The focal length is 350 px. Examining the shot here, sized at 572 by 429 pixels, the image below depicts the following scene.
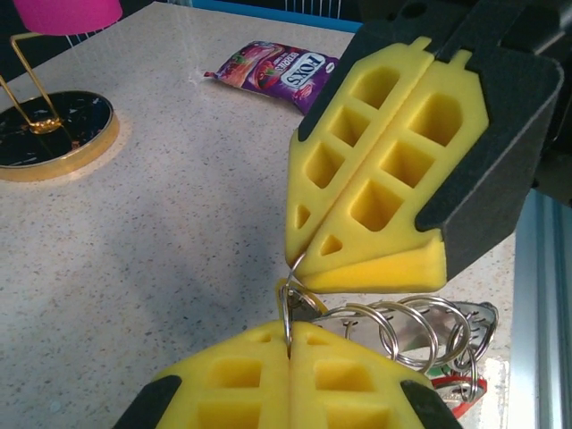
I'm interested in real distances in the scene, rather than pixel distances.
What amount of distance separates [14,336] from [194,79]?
39.2cm

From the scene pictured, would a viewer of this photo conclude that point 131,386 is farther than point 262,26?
No

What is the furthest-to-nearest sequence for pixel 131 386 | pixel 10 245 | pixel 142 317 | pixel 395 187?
pixel 10 245, pixel 142 317, pixel 131 386, pixel 395 187

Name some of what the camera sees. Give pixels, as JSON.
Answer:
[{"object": "keyring", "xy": [286, 315]}]

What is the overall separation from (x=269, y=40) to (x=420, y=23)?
566 millimetres

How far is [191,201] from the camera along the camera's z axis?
356mm

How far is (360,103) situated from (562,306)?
302 millimetres

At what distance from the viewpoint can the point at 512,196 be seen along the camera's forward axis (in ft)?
0.27

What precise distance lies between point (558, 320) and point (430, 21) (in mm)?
290

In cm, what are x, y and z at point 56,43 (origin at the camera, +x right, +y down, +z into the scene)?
(-38.3, -28.5, 57.5)

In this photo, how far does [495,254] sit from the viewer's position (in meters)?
0.31

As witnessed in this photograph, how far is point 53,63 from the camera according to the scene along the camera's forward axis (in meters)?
0.56

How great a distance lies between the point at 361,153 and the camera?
0.08 metres

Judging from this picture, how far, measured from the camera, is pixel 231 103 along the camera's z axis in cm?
47.0

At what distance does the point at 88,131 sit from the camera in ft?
1.32

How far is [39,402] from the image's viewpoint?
0.781ft

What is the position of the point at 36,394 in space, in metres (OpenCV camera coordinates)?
(-0.175, 0.127, 0.241)

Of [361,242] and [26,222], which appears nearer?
[361,242]
